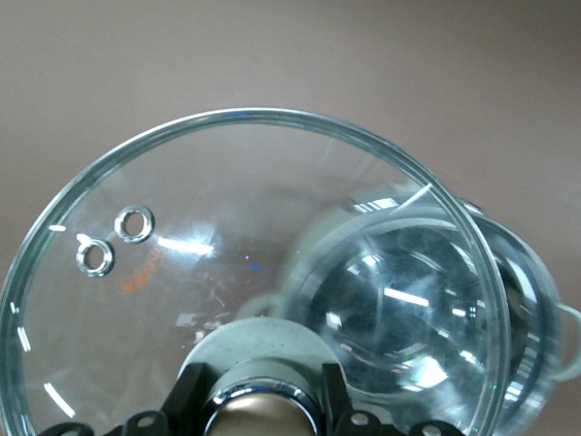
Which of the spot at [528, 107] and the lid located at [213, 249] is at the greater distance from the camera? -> the spot at [528, 107]
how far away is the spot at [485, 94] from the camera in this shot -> 0.437 metres
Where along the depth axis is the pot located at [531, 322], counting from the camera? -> 0.359 metres
